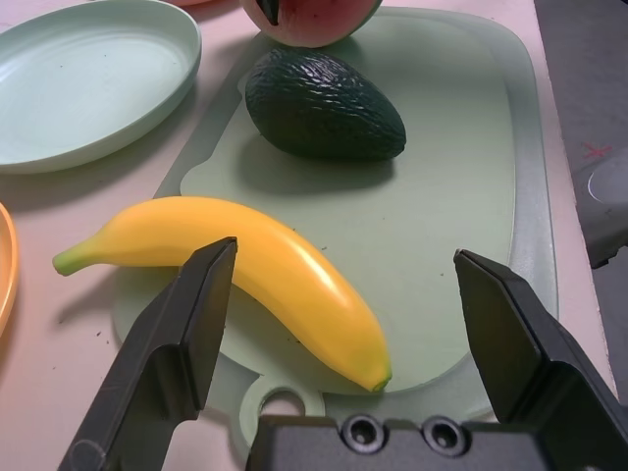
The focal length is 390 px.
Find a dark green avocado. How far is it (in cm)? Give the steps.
Position in the image: (312, 105)
Edges: (246, 100), (394, 108)
Apparent span = sqrt((394 - 246)**2 + (108 - 100)**2) = 148 px
Actual span ~ 8.6 cm
Distance = focal length * actual span / apparent span = 390 * 8.6 / 148 = 22.7 cm
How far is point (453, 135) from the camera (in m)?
0.24
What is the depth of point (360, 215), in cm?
21.6
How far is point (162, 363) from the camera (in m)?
0.08
